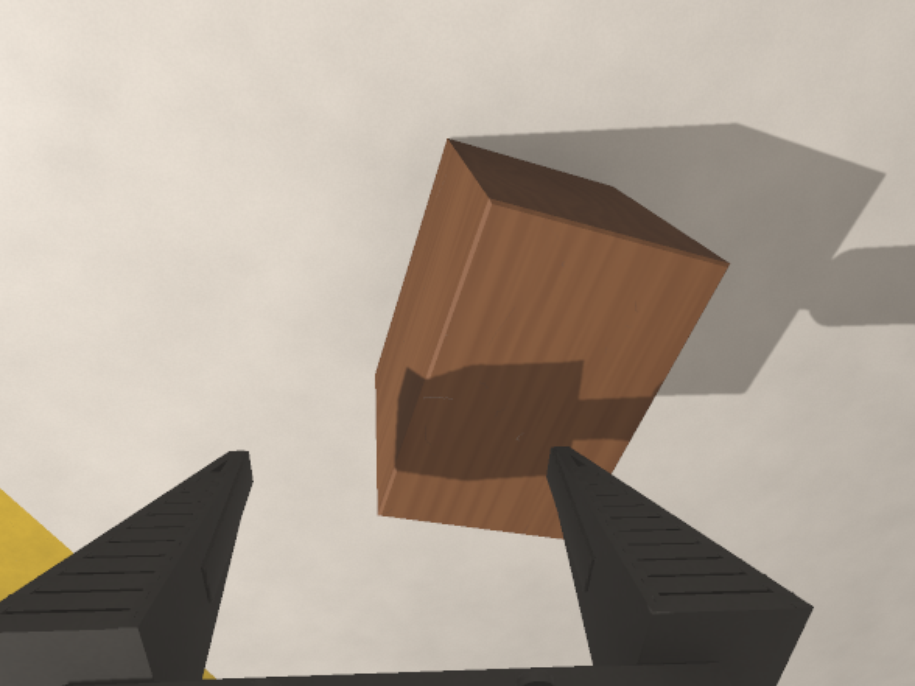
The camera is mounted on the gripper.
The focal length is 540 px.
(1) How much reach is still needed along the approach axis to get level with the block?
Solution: Close to 1.0 cm.
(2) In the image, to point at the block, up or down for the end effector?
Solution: Shift up, then it points at the block.
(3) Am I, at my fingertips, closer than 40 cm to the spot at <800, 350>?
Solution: yes
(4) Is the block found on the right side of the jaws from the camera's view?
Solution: yes
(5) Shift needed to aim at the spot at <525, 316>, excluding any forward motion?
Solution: 2.7 cm to the right and 3.1 cm up should do it.
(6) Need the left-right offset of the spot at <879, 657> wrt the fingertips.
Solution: It's 27.7 cm to the right.
